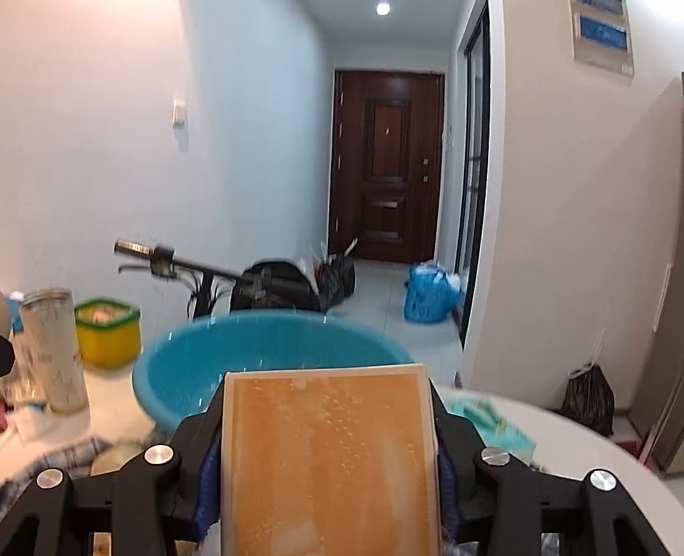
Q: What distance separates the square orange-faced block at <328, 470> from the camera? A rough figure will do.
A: 81 mm.
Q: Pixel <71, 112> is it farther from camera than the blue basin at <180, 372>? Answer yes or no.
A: Yes.
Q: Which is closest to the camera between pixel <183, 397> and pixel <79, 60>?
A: Pixel <183, 397>.
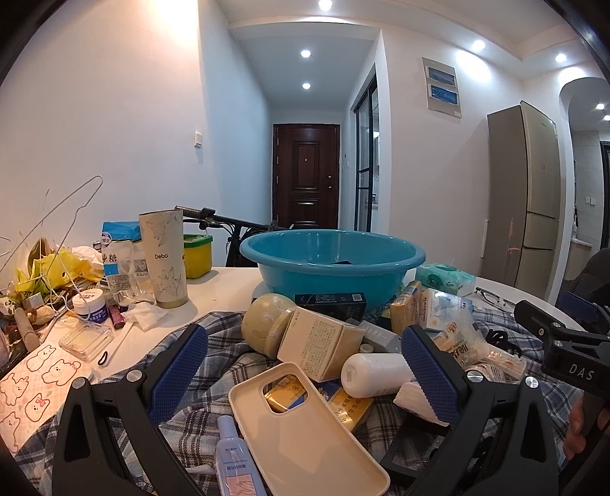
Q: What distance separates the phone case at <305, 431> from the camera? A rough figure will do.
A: 143 mm.
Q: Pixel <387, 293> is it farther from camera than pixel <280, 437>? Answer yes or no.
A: Yes.
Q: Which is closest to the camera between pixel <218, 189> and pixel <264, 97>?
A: Pixel <218, 189>.
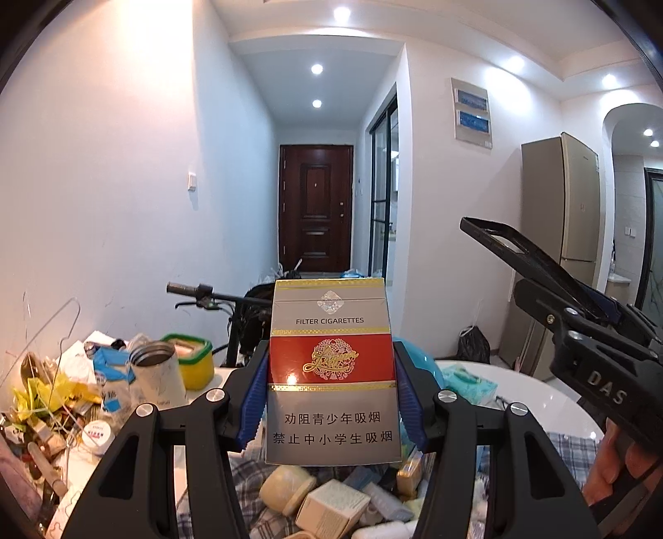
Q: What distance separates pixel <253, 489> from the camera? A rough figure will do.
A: 248 mm.
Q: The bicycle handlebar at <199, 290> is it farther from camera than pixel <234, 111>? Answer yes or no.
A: No.
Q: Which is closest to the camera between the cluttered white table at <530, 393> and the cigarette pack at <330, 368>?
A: The cigarette pack.
